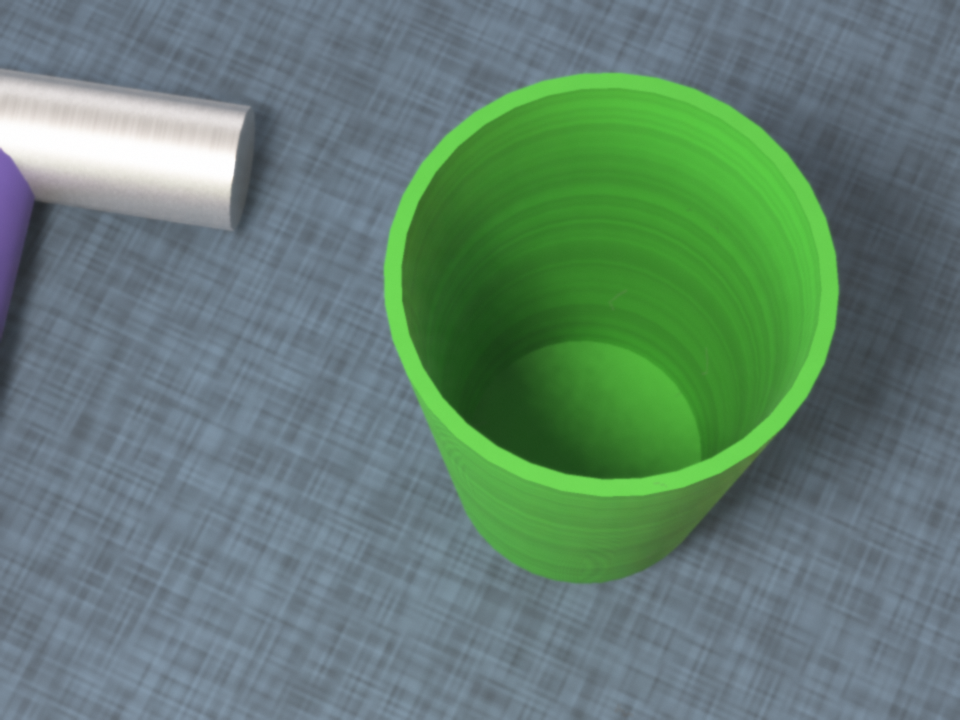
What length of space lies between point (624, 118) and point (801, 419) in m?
0.107

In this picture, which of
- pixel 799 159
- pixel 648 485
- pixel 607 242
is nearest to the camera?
pixel 648 485

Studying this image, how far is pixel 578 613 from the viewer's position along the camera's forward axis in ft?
1.748

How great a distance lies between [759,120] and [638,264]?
2.86 inches

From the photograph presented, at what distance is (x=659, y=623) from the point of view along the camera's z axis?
532mm

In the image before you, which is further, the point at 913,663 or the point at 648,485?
the point at 913,663

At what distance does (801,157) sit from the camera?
56.8 centimetres

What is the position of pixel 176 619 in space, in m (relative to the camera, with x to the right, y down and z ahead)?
(-0.063, 0.054, 0.532)

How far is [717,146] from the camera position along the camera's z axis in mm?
465

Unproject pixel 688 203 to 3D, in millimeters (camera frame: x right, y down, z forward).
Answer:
(39, -30, 486)

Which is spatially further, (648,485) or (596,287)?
(596,287)

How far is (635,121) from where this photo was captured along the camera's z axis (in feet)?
1.536

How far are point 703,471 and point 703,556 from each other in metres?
0.105

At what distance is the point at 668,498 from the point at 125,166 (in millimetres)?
158

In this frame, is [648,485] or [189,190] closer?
[648,485]

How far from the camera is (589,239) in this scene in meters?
0.509

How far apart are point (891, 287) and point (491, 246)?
10.7cm

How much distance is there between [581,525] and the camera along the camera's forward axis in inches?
18.29

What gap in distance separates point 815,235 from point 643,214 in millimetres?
55

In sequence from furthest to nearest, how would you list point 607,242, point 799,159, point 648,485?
point 799,159 > point 607,242 > point 648,485

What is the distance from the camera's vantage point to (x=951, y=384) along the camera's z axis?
55.1 cm

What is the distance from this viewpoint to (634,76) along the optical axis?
0.460 metres

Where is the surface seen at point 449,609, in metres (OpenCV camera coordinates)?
(-0.006, 0.052, 0.533)
